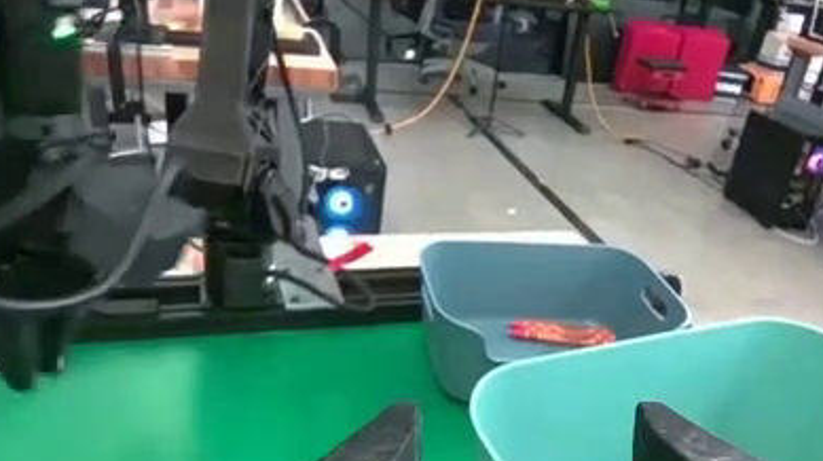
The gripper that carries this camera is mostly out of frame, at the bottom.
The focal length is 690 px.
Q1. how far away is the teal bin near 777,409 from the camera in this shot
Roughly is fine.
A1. 0.48 m.

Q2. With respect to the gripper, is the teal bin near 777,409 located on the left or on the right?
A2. Right, no doubt.

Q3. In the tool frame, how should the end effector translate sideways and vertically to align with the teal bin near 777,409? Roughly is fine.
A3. It's 0.20 m to the right and 0.17 m down.

